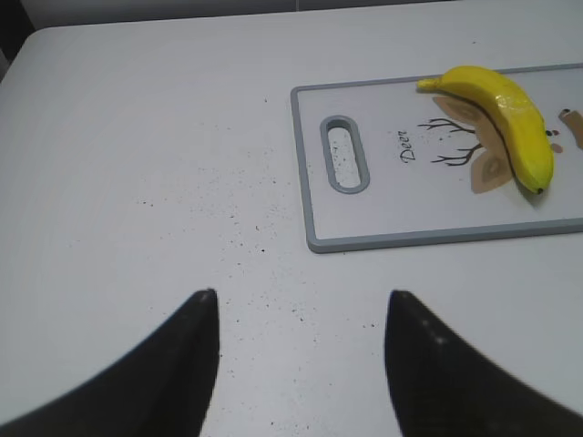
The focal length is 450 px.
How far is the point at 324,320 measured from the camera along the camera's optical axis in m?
0.35

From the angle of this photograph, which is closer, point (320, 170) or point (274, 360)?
point (274, 360)

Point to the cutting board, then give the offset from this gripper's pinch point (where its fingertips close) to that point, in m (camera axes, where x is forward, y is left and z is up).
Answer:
[383, 219], offset (0.281, -0.077, 0.020)

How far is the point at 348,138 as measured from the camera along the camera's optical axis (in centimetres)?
46.8

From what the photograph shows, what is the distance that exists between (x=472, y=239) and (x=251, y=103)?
0.919 ft

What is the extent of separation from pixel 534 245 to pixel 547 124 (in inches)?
5.93

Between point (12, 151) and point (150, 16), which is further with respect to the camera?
point (150, 16)

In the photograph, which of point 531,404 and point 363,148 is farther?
point 363,148

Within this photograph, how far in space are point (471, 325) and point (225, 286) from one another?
0.644ft

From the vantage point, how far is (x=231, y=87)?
0.53m

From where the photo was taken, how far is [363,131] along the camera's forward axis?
472mm

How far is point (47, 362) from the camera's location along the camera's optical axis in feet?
1.11

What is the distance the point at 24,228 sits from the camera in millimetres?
416

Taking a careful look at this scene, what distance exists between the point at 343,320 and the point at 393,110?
0.25m

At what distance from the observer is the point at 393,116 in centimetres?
48.4

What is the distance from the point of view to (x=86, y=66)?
0.57 m

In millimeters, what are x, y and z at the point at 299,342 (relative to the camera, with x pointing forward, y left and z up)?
(341, -4, -104)

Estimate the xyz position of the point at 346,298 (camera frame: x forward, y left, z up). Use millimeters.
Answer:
(362, -42, -75)
